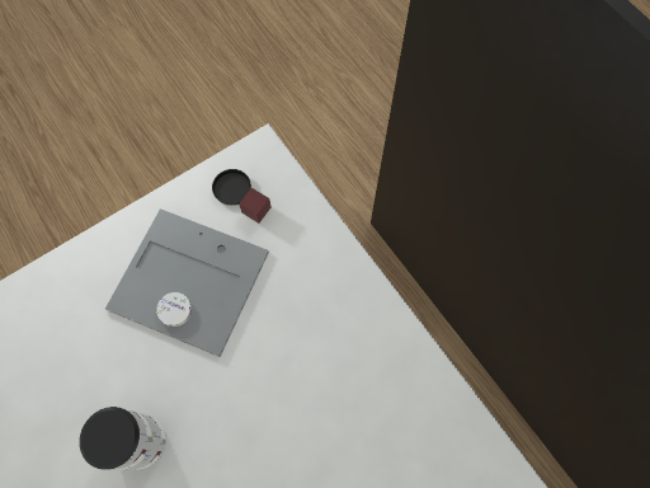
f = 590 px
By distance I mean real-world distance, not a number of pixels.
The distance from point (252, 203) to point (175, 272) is 145 mm.
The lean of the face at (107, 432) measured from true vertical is 90 degrees.
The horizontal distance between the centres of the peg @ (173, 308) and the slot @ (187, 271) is 58 mm.
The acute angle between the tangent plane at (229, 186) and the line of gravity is 90 degrees.
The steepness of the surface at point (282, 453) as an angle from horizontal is 0 degrees.
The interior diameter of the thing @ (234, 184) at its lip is 56 mm.
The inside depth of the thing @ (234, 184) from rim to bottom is 8 mm.
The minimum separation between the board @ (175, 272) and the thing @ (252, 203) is 35 mm.
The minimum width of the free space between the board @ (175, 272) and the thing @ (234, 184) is 42 mm.
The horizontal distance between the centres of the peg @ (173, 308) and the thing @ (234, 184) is 201 mm.
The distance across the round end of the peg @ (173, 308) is 46 mm.
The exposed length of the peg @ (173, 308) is 11 mm.
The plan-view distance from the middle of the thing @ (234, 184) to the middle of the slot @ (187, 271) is 144 mm.
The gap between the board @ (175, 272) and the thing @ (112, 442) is 104 mm.
